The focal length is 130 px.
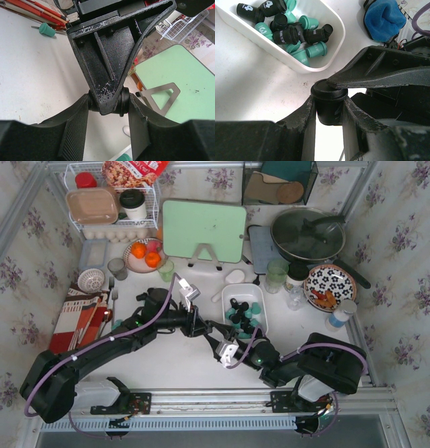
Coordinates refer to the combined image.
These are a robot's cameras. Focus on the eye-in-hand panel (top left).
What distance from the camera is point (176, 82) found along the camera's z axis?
502 millimetres

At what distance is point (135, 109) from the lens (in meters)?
0.098

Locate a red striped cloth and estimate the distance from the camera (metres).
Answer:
(33, 9), 0.445 metres

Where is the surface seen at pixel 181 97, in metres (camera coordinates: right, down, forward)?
(0.265, 0.058, 0.473)

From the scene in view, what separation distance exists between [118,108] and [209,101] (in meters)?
0.446

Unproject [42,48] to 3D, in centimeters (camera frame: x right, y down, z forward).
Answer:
(-19.3, -9.6, 38.2)

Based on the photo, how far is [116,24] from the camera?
114 millimetres

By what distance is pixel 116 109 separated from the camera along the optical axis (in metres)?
0.140

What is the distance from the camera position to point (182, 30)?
564mm

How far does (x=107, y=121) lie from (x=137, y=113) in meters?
0.277

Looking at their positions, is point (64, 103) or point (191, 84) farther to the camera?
point (191, 84)

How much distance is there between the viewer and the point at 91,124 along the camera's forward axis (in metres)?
0.313

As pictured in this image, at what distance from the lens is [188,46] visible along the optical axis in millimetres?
622

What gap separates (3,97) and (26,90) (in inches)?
1.60

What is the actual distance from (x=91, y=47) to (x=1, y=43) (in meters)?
0.304

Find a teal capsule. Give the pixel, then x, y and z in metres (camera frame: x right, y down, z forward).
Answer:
(46,29), at (-0.197, -0.164, 0.415)

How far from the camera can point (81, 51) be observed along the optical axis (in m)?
0.121

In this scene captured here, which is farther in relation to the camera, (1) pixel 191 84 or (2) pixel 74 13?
(1) pixel 191 84

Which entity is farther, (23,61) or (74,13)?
(23,61)
